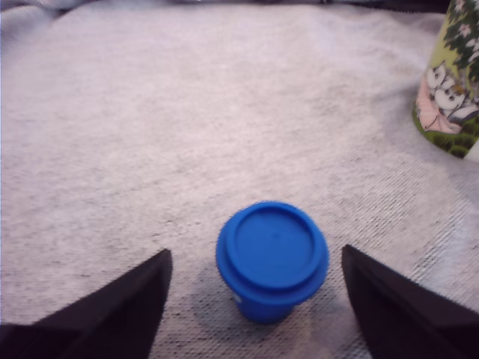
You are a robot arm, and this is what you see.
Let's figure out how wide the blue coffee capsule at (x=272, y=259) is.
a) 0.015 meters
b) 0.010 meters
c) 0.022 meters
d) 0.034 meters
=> d
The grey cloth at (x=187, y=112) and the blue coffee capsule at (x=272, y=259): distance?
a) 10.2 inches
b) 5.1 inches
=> b
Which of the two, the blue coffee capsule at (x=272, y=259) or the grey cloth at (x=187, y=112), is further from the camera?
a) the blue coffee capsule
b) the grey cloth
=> b
